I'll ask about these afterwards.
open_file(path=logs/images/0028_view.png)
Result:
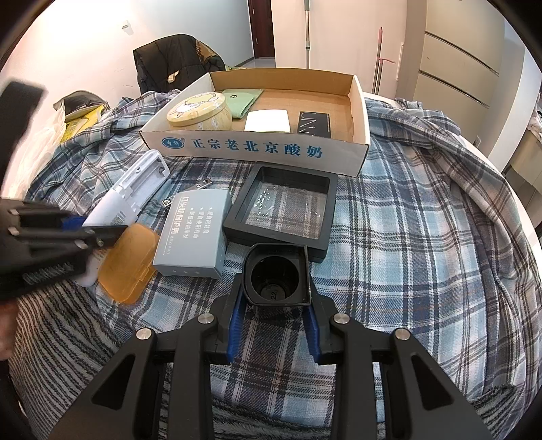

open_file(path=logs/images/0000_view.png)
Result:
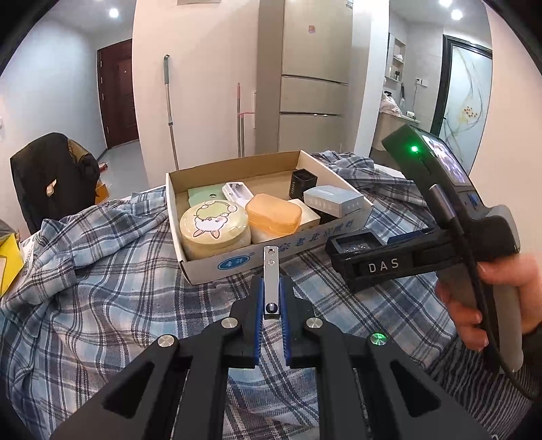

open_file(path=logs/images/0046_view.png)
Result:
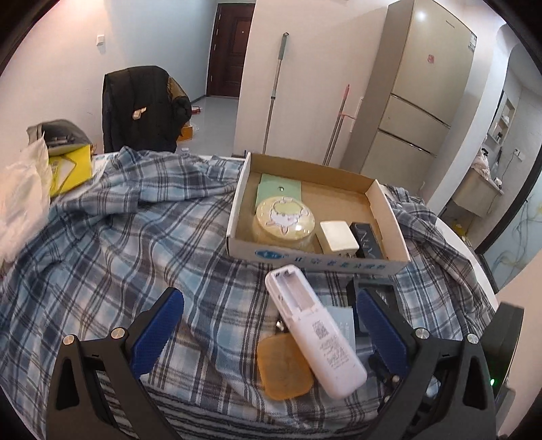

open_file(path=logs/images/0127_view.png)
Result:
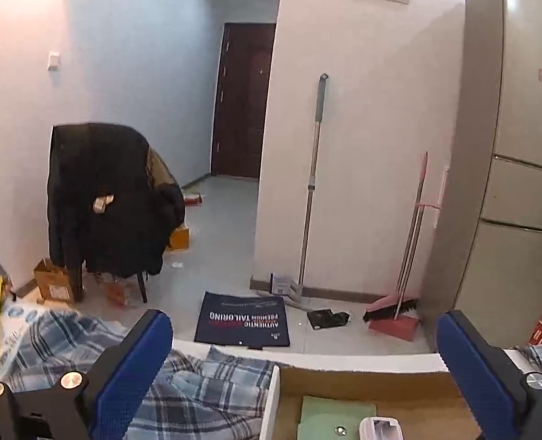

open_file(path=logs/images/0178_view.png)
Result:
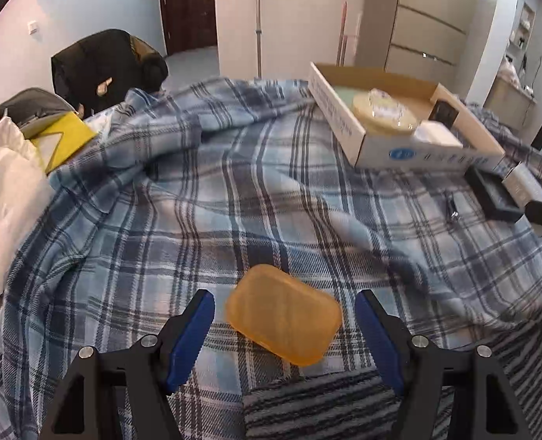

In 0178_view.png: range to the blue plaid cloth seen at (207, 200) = 7 in
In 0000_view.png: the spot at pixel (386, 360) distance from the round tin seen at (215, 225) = 7 in
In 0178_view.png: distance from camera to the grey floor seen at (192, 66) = 100 in
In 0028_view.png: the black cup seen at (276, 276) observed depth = 4 in
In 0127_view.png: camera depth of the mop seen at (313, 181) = 61 in
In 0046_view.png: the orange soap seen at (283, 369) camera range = 6 in
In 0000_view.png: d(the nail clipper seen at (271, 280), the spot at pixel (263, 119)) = 60 in
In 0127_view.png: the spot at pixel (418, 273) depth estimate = 63 in
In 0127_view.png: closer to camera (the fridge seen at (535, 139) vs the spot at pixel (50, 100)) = the fridge seen at (535, 139)
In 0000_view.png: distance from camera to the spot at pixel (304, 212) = 10 in
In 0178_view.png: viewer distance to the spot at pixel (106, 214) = 7 in
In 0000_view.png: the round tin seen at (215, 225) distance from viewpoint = 7 in
